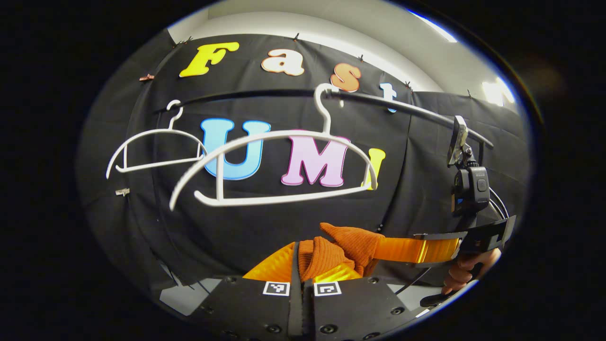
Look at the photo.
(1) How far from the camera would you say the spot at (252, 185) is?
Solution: 71.6 centimetres
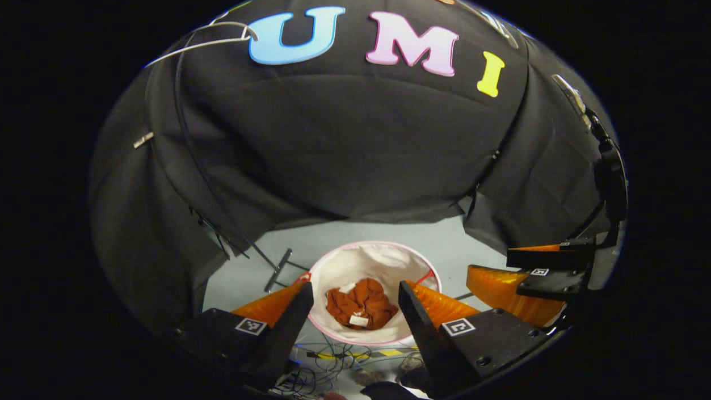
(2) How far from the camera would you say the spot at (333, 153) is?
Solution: 70.3 centimetres
